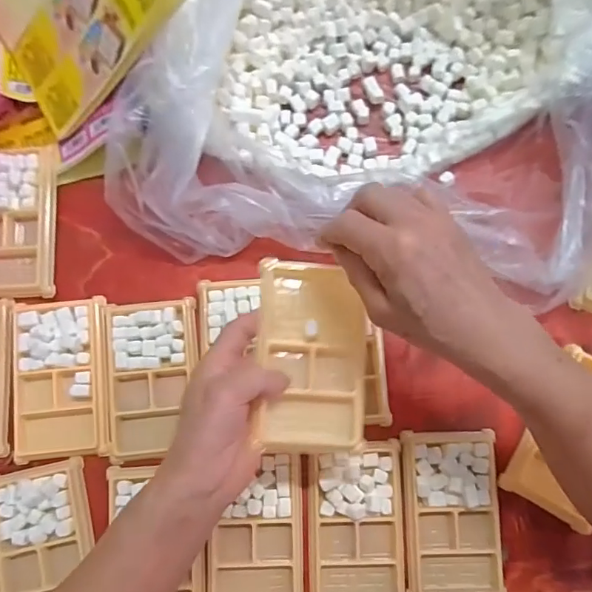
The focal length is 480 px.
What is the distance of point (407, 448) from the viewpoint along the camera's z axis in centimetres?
39.9

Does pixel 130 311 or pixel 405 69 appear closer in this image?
pixel 130 311

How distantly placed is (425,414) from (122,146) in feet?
1.117

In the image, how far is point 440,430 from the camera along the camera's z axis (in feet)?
1.355

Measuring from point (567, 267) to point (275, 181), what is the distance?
259mm

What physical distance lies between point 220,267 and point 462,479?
28.1 cm

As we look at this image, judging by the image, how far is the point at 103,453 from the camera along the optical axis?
399mm

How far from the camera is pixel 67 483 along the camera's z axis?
0.390 m

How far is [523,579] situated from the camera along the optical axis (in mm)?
370

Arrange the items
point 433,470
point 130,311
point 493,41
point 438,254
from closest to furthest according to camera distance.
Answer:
point 438,254, point 433,470, point 130,311, point 493,41

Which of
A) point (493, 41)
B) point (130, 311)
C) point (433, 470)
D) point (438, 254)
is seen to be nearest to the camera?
point (438, 254)

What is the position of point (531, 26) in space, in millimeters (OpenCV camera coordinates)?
(213, -238, 467)

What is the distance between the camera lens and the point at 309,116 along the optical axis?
48.5 cm

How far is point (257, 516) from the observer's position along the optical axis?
14.97 inches

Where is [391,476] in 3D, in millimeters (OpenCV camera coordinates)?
(80, 153, 389)

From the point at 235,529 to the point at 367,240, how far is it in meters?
0.260

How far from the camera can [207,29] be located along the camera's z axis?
1.341 feet

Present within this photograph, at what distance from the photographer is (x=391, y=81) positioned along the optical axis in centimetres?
50.0

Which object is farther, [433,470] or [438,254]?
[433,470]

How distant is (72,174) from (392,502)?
0.408 metres

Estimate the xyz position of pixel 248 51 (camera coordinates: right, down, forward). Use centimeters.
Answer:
(-4.3, -21.9, 47.8)

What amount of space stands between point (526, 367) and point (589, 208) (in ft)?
0.696

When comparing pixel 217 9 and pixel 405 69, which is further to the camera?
pixel 405 69
